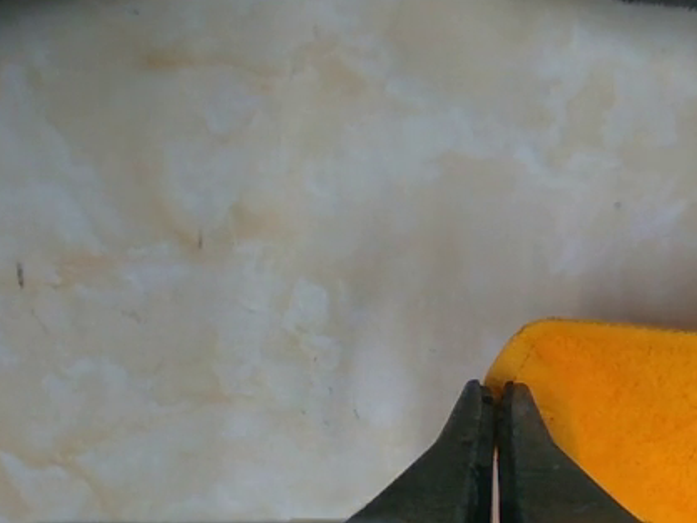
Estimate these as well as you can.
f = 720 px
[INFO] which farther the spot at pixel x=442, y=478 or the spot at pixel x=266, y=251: The spot at pixel x=266, y=251.
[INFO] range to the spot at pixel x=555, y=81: 24.1 cm.
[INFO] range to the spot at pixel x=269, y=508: 23.6 cm.
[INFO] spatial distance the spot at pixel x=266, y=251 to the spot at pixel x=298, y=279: 1.4 cm.
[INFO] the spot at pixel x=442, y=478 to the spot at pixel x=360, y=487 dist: 14.9 cm.
